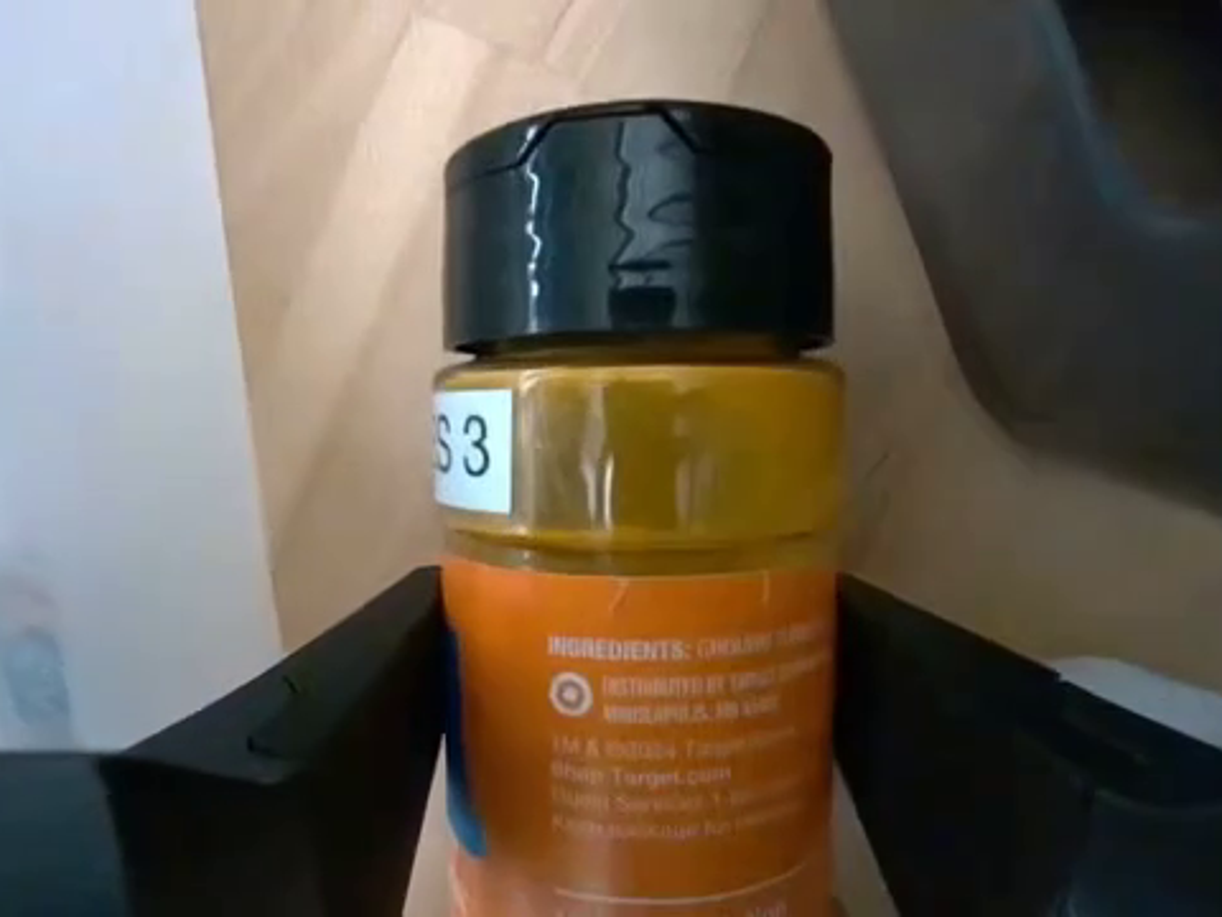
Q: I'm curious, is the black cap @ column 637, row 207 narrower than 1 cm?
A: no
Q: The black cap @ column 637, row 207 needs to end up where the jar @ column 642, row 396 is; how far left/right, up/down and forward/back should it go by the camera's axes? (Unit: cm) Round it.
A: right 0 cm / down 2 cm / forward 0 cm
